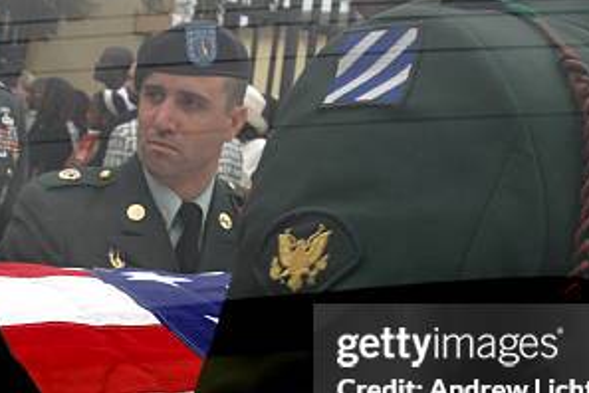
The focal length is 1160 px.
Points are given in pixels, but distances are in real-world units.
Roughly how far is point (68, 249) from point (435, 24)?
19.3 inches

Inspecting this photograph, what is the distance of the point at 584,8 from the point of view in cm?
100

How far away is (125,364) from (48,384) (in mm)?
131

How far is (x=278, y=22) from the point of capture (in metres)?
1.01

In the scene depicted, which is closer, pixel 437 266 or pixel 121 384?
pixel 437 266

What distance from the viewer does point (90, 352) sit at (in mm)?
1357

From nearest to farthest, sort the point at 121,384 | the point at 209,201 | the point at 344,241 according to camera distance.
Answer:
the point at 344,241, the point at 209,201, the point at 121,384

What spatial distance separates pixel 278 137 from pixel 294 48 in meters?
0.08

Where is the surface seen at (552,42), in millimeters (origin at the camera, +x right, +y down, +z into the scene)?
(211, -126, 982)

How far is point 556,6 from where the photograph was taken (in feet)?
3.29

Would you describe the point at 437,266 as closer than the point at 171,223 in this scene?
Yes

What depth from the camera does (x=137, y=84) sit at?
104 centimetres

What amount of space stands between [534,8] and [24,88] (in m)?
0.44

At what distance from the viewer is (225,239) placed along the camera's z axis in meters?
1.08

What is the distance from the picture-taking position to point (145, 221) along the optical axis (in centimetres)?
117

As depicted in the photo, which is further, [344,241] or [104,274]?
[104,274]

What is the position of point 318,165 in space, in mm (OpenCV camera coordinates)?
(19, -25, 959)

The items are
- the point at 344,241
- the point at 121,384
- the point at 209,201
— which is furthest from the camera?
the point at 121,384

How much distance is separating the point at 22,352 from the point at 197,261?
243mm

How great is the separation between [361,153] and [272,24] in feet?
0.49

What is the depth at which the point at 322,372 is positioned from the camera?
95cm

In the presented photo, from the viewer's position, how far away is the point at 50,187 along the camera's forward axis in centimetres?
107

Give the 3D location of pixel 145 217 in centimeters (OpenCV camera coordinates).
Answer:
(-15, 2, 117)
